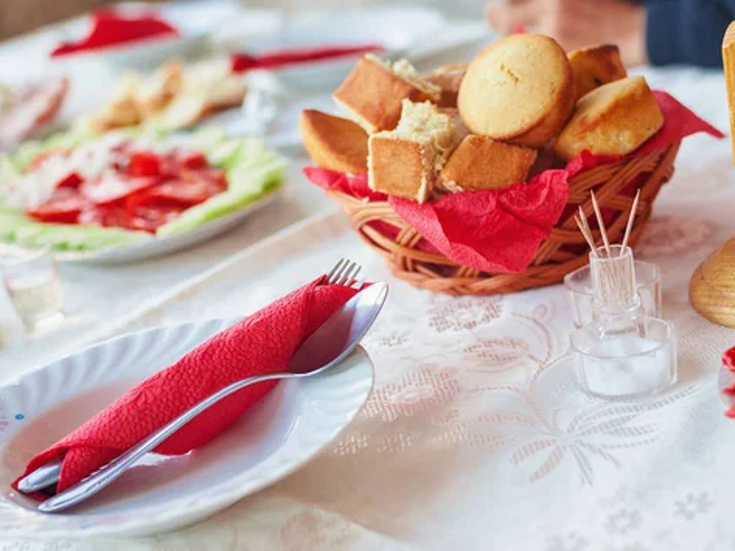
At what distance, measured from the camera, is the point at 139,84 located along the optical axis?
1.85 m

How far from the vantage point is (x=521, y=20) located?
1860 millimetres

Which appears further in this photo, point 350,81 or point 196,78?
point 196,78

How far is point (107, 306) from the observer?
1.13 m

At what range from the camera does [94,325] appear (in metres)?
1.09

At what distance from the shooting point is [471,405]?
772 millimetres

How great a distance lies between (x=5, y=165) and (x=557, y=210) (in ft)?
3.36

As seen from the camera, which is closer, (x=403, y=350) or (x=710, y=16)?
(x=403, y=350)

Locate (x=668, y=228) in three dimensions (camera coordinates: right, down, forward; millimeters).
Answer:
(312, -48, 1011)

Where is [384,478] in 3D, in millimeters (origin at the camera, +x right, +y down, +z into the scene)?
(12, 146, 703)

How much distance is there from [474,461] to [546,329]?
0.21m

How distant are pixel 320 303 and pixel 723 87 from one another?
875mm

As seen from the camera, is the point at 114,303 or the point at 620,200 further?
the point at 114,303

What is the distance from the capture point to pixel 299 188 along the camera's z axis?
54.6 inches

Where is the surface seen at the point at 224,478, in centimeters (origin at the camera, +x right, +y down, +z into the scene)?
(-10, 14, 68)

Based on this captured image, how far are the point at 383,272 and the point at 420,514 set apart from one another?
437 millimetres

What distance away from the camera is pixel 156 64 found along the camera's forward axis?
2.19m

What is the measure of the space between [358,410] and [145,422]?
0.16m

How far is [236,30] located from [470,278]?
171 centimetres

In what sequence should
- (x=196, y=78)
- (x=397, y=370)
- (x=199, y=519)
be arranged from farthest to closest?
(x=196, y=78)
(x=397, y=370)
(x=199, y=519)

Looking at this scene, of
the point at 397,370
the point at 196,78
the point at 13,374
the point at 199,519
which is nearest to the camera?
the point at 199,519

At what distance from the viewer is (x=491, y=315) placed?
3.01ft

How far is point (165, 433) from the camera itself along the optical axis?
68cm
